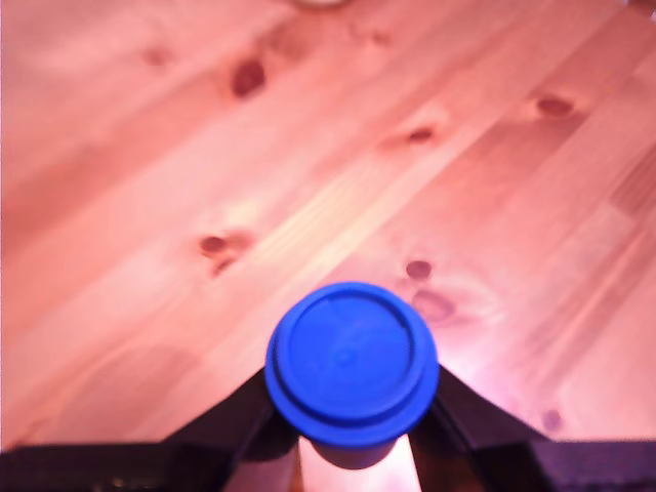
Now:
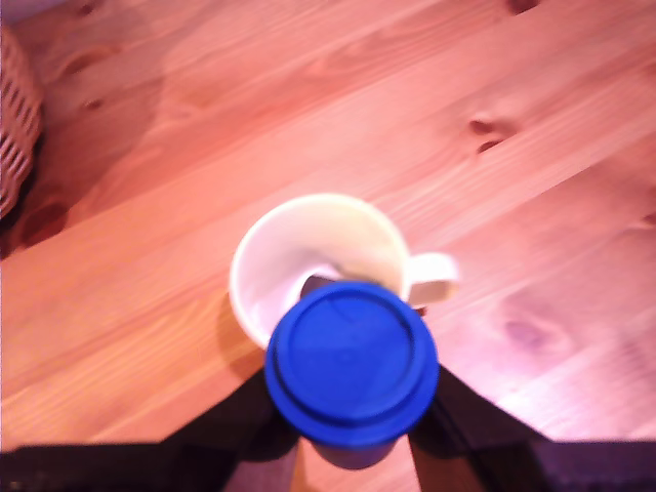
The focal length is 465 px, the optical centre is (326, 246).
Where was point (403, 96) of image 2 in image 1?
[124, 222]
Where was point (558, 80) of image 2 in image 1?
[292, 177]
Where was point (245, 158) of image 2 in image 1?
out of view
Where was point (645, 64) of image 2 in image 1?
[375, 145]
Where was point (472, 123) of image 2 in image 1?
[205, 242]
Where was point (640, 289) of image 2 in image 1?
hidden
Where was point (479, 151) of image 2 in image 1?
[214, 275]
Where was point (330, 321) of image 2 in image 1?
moved
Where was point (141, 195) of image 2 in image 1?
out of view
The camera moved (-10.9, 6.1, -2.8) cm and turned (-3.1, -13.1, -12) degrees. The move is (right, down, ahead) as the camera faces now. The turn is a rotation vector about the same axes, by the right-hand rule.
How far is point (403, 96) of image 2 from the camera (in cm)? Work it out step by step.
Same point in image 1: (124, 222)
Lens distortion: small
Without the rotation = (124, 222) rotated by (3.1, 13.1, 12) degrees = (250, 171)
Parallax in x = 250 − 403 = -153 px
Pixels from centre = 250 − 326 = -76 px
Depth = (focal length × move right − pixels from centre × move ahead) ÷ parallax = (465 × (-10.9) − (-76) × (-2.8)) ÷ (-153) = (-5068.5 − 212.8) ÷ (-153) = -5281.3 ÷ (-153) = 34.5 cm
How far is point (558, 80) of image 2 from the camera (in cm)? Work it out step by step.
Same point in image 1: (292, 177)
Lens distortion: small
Without the rotation = (292, 177) rotated by (3.1, 13.1, 12) degrees = (417, 156)
Parallax in x = 417 − 558 = -141 px
Pixels from centre = 417 − 326 = 91 px
Depth = (focal length × move right − pixels from centre × move ahead) ÷ parallax = (465 × (-10.9) − 91 × (-2.8)) ÷ (-141) = (-5068.5 − (-254.8)) ÷ (-141) = -4813.7 ÷ (-141) = 34.1 cm
